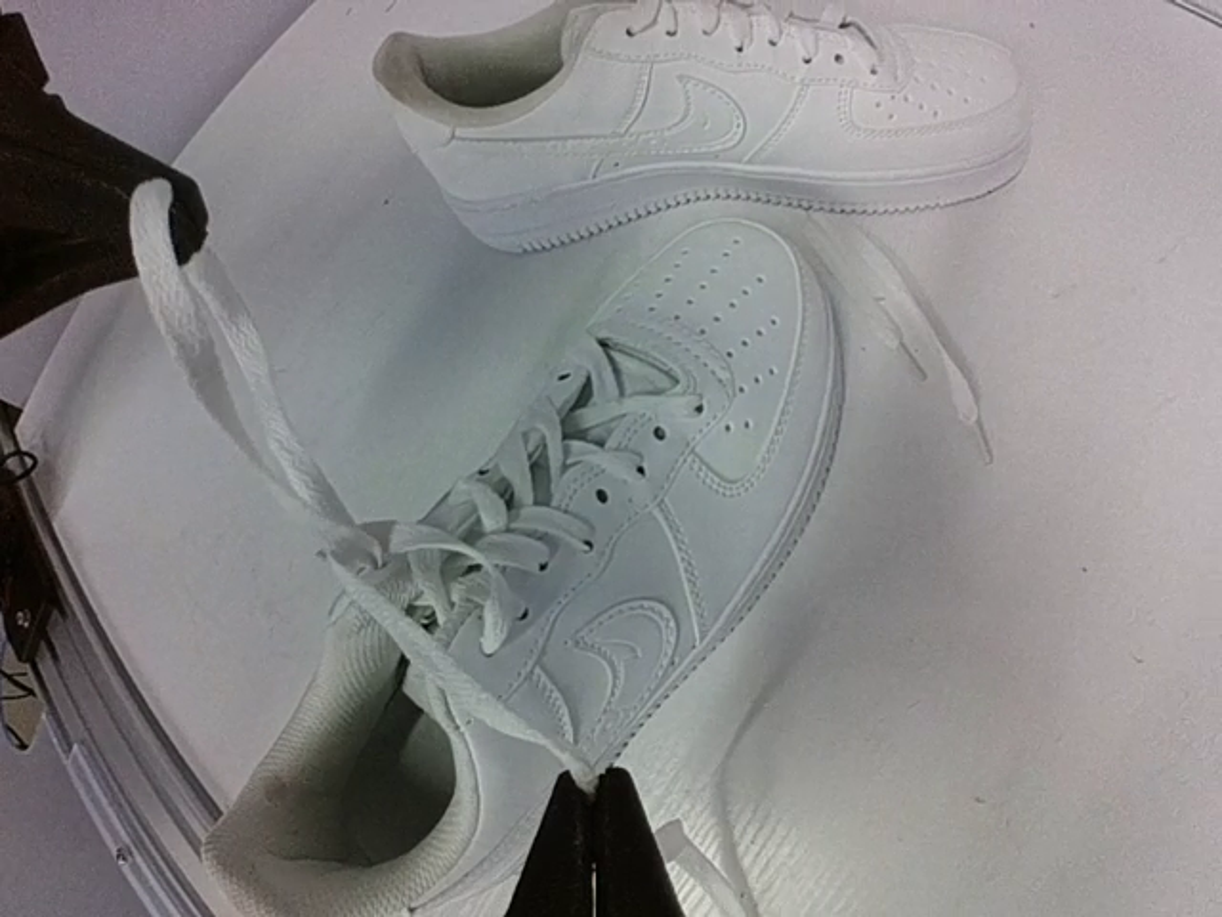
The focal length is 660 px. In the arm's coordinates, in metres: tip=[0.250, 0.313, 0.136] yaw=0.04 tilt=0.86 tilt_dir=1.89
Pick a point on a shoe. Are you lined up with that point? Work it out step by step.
Shoe: at (583, 119)
Where the gripper would land if lowered vertically: (722, 731)
Error right in the image ~ -0.023 m
Error up in the image ~ 0.215 m
Image right, in the arm's axes = (cos(yaw), sin(yaw)) = (cos(0.04), sin(0.04)) = (0.999, 0.040)
Image up, in the arm's axes = (-sin(yaw), cos(yaw)) = (-0.040, 0.999)
Move = error right * image right + error up * image up = -0.023 * (0.999, 0.040) + 0.215 * (-0.040, 0.999) = (-0.032, 0.214) m
Goal = tip + move = (0.250, 0.313) + (-0.032, 0.214) = (0.218, 0.527) m
Distance to move = sqrt((-0.032)**2 + 0.214**2) = 0.216 m
Lined up (within 0.02 m)? 0.216 >= 0.02, so no
